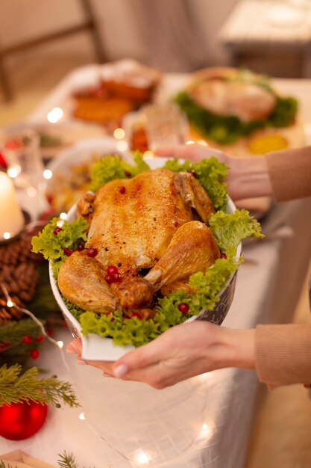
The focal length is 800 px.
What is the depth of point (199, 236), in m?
0.965
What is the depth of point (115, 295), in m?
0.960
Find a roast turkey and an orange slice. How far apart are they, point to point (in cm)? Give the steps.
Roast turkey: pixel (139, 242), depth ≈ 100.3 cm
Orange slice: pixel (267, 143), depth ≈ 158.9 cm
Difference across the image ≈ 30.8 cm
Depth difference = 158.9 − 100.3 = 58.6 cm
Total distance = √(difference across the image² + depth difference²) = √(30.8² + 58.6²) = 66.2 cm
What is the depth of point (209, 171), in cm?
110.9
